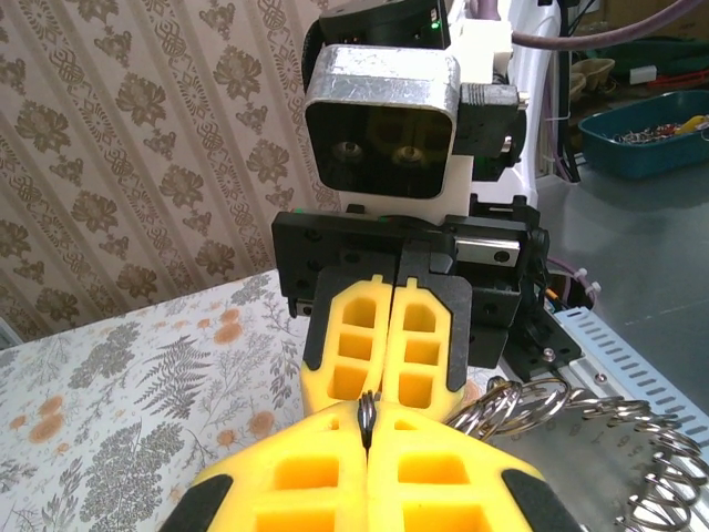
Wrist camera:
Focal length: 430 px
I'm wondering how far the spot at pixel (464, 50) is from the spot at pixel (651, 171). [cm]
70.1 cm.

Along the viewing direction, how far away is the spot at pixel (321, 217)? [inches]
6.6 in.

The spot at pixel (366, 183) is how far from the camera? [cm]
14.4 cm.

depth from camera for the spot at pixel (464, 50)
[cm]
12.1 cm.

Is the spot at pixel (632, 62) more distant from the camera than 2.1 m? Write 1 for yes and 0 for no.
0

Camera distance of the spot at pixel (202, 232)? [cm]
71.9 cm.

